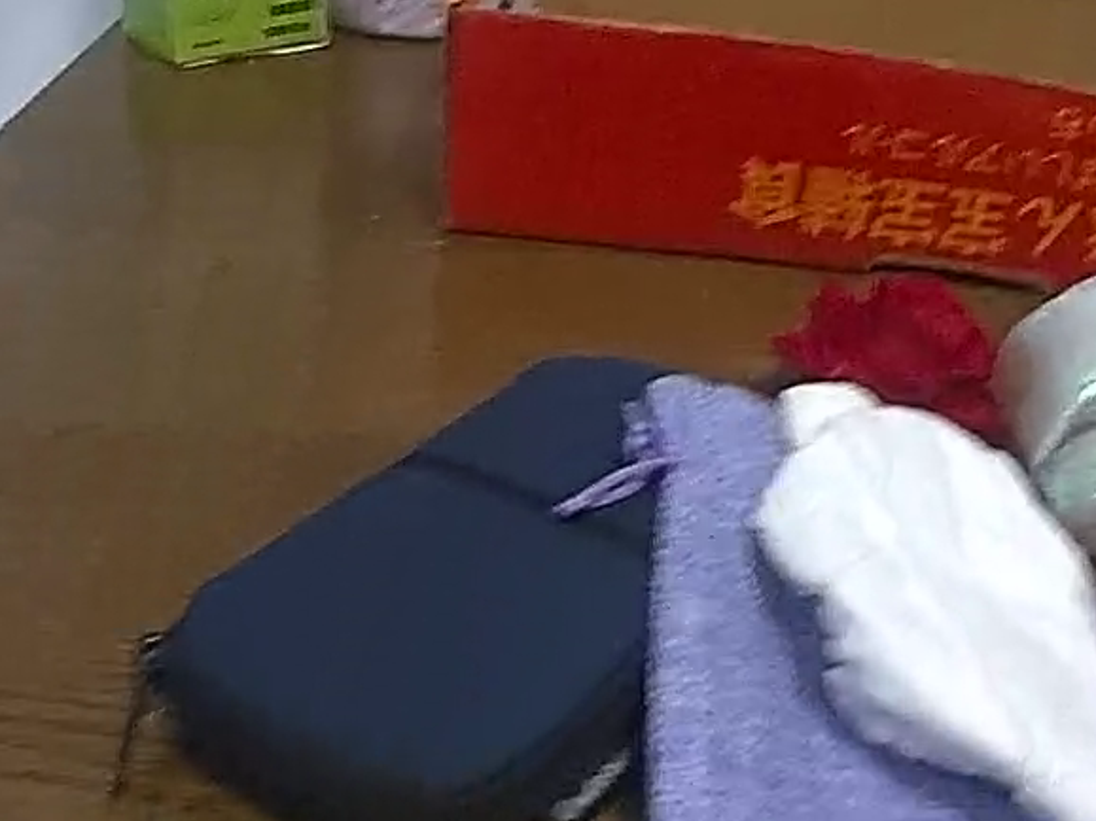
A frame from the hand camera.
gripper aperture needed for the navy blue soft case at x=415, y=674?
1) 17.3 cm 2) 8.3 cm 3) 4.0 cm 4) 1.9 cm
2
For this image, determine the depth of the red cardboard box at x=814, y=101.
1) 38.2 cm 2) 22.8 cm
1
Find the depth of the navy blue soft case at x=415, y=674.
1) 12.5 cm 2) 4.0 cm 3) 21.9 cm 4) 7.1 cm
3
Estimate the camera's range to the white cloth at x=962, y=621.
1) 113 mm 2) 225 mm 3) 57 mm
2
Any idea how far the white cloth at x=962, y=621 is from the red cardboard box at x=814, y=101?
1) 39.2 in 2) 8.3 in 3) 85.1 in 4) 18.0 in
2
